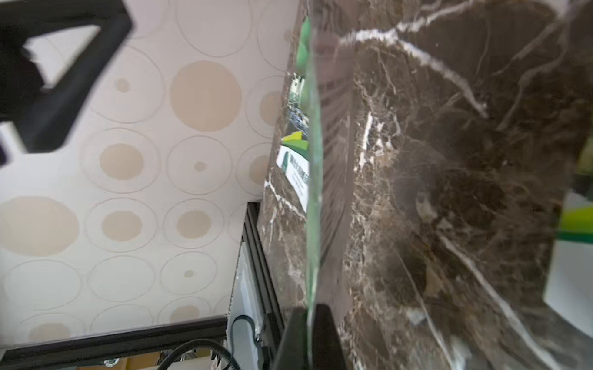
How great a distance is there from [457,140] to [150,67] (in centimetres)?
41.3

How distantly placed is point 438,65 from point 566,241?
0.314 feet

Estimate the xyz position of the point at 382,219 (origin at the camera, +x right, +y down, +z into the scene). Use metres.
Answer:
(0.056, 0.021, 0.191)

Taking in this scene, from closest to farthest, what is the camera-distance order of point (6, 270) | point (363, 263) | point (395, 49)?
point (395, 49) → point (363, 263) → point (6, 270)

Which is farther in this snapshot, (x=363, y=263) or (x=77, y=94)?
(x=363, y=263)

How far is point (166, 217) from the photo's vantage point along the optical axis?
20.77 inches

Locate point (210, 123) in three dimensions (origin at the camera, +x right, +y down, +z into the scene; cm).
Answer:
(-13.8, -9.4, 47.0)

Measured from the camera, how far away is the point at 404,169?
0.172m

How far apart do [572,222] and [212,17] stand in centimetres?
43.8

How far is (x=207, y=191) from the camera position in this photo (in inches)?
20.75

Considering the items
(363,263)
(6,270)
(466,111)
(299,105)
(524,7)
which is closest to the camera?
(524,7)

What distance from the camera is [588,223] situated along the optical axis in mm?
92

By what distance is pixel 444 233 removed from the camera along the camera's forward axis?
147 mm

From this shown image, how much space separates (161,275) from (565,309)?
607 millimetres

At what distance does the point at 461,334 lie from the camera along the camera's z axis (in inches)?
5.46

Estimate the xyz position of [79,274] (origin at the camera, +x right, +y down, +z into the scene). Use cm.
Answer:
(-36.5, 13.9, 52.9)

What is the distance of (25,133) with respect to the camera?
0.144m

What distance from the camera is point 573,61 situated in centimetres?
9.6

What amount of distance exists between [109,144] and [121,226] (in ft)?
0.452

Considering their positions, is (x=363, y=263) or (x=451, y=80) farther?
(x=363, y=263)

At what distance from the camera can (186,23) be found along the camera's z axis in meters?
0.394

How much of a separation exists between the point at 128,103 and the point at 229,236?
0.285 meters

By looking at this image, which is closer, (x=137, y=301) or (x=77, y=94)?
(x=77, y=94)
